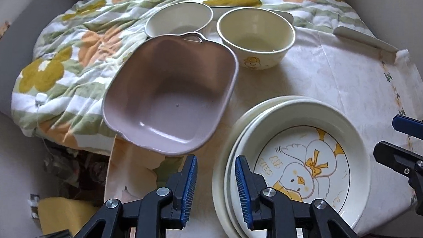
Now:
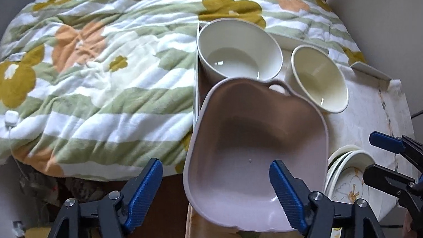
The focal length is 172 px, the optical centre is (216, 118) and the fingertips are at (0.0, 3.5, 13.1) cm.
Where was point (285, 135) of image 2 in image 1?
[214, 85]
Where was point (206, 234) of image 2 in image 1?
[130, 166]
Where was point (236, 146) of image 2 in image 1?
[170, 94]
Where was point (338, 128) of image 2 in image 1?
[300, 87]
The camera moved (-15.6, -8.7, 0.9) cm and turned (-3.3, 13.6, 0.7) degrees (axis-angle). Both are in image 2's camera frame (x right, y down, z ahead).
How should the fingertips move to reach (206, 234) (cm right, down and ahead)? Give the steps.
In image 1: (130, 166)
Lens distortion: too large to triangulate
Estimated depth ≈ 17.0 cm
Right of the camera ≈ -1.2 cm
Down from the camera ≈ 13.8 cm
Offset = (right, down, depth) − fingertips = (-1.2, 13.8, 17.0) − (0.0, 3.5, 13.1) = (-1.2, 10.3, 3.9) cm
Would the fingertips close on that exact spot? no
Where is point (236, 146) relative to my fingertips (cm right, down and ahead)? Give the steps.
In image 1: (170, 94)
Lens distortion: small
Without the rotation = (170, 94) rotated by (3.3, -13.6, -0.7) degrees = (121, 82)
Shift in x = 121 − 236 = -115 px
Pixels from centre = 121 − 216 = -95 px
Depth = (focal length × move right − pixels from centre × move ahead) / shift = (172 × (-15.6) − (-95) × 0.9) / (-115) = (-2683.2 − (-85.5)) / (-115) = -2597.7 / (-115) = 22.6 cm
Right of the camera = (x − centre x) × depth / focal length = (236 − 216) × 22.6 / 172 = 2.6 cm
Down from the camera = (y − centre y) × depth / focal length = (146 − 118) × 22.6 / 172 = 3.7 cm
Offset = (right, down, depth) − fingertips = (2.6, 3.7, 22.6) − (0.0, 3.5, 13.1) = (2.6, 0.2, 9.5) cm
Would the fingertips close on that exact spot? no
